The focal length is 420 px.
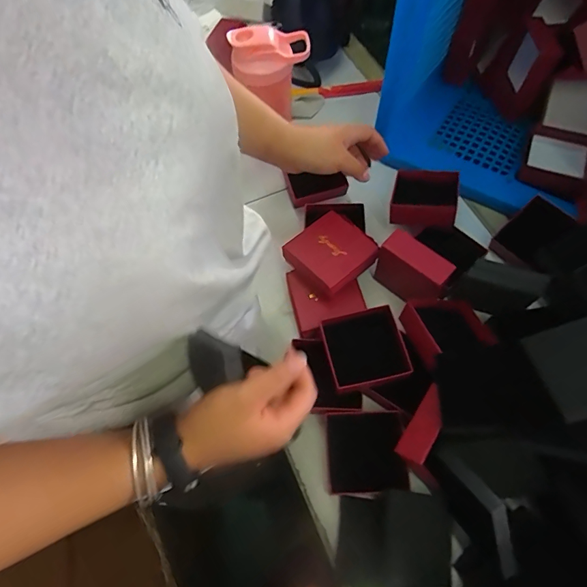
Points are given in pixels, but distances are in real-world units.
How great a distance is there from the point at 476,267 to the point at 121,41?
0.450m

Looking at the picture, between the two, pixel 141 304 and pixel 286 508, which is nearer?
pixel 141 304

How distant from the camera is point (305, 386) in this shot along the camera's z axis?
1.095ft

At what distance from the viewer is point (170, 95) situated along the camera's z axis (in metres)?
0.241

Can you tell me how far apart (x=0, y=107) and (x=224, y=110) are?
13.8 centimetres

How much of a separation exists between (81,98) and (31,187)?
0.173ft

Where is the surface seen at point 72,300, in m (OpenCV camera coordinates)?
(-0.104, 0.004, 0.195)

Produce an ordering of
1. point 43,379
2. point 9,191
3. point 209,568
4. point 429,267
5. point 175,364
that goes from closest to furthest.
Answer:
1. point 9,191
2. point 43,379
3. point 175,364
4. point 429,267
5. point 209,568

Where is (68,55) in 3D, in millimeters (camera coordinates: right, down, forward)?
(-106, -111, 198)

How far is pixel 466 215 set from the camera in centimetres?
65.5

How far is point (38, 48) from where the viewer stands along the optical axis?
0.614ft

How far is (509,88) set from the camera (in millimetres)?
699

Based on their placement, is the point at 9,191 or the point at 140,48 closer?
the point at 9,191

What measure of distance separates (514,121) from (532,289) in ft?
1.151

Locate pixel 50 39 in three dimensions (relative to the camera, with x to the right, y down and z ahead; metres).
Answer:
(-0.110, -0.114, 0.191)

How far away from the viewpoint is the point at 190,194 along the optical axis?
25.3 cm

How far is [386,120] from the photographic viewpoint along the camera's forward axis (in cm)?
63.2

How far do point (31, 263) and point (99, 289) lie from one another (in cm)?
3.2

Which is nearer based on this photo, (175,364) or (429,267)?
(175,364)

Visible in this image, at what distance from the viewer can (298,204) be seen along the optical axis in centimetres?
67.2

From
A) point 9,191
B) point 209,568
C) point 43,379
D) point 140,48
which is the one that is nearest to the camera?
point 9,191

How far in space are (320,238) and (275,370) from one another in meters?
0.283

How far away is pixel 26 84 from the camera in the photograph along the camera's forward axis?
0.184m
